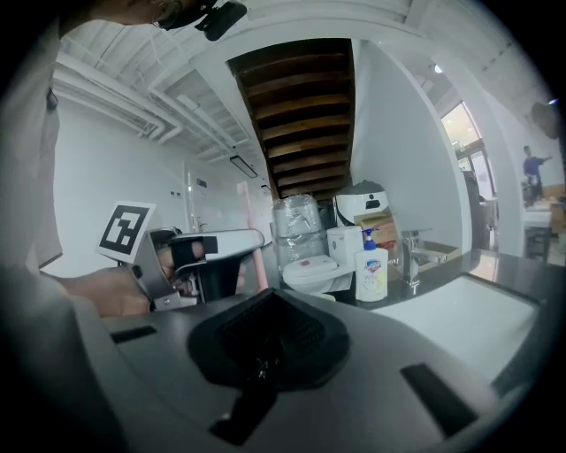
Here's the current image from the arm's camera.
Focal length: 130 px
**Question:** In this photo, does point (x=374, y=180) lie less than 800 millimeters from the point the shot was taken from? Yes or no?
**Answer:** No.

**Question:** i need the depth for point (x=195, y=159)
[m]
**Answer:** 1.998 meters.

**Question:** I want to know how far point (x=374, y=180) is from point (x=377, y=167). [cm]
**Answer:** 16.3 centimeters.

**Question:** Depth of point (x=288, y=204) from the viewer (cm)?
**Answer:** 138.3 centimeters.

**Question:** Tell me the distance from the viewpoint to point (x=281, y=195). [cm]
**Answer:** 237.6 centimeters.

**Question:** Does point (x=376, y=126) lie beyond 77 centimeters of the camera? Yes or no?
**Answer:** Yes.

